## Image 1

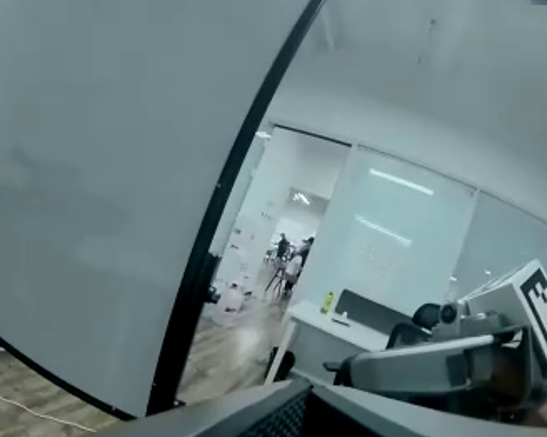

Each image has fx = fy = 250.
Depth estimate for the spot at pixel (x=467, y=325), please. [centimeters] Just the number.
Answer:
16.1
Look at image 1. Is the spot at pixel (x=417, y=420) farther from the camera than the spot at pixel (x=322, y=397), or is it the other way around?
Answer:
spot at pixel (x=322, y=397)
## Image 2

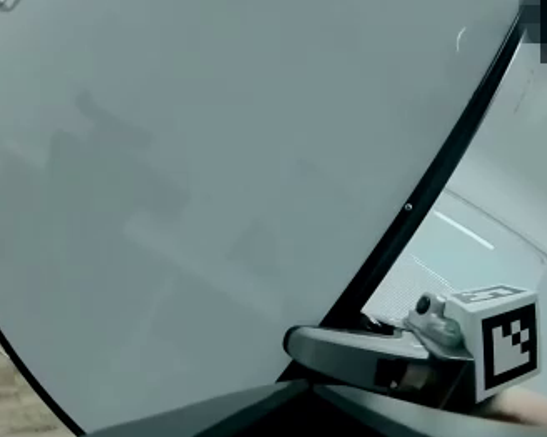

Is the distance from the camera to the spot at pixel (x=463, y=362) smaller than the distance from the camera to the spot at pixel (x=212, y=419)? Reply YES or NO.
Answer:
NO
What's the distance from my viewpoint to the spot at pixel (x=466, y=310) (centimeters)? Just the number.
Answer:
13.5
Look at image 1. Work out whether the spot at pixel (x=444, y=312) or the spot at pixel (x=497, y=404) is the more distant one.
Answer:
spot at pixel (x=444, y=312)
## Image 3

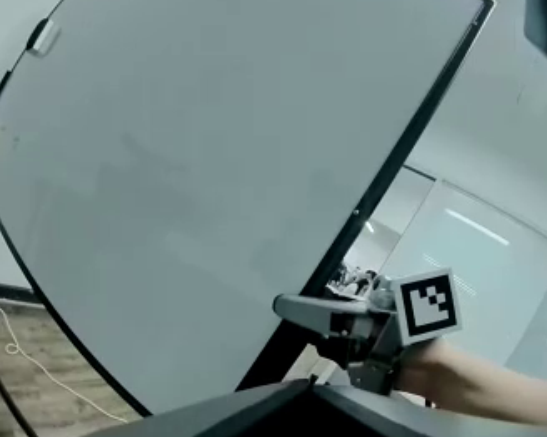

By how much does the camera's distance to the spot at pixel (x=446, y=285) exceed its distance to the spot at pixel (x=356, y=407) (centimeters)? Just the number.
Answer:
12.3
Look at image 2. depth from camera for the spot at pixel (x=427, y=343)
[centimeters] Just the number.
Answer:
14.9
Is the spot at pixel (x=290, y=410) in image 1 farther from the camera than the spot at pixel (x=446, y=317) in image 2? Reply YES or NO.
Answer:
NO
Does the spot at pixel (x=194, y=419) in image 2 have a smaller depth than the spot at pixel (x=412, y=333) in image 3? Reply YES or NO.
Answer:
YES
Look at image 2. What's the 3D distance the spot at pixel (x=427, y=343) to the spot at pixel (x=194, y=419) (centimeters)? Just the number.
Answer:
16.7
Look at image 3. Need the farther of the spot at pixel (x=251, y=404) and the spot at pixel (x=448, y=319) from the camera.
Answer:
spot at pixel (x=448, y=319)
